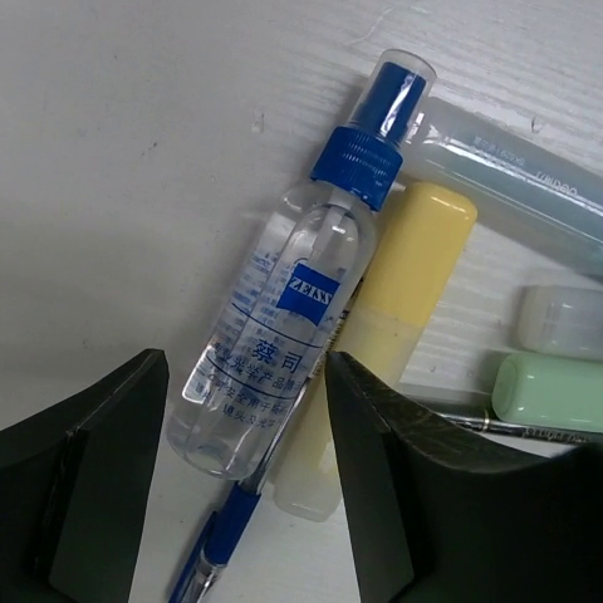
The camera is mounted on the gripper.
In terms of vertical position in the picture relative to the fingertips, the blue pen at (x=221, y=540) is further down.
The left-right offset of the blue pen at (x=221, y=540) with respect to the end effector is 1 cm to the left.
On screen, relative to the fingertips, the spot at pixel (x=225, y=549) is lower.
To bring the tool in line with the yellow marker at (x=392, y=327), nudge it right.
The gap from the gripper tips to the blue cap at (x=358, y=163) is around 7 cm.
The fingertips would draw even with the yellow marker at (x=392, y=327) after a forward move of 1 cm.
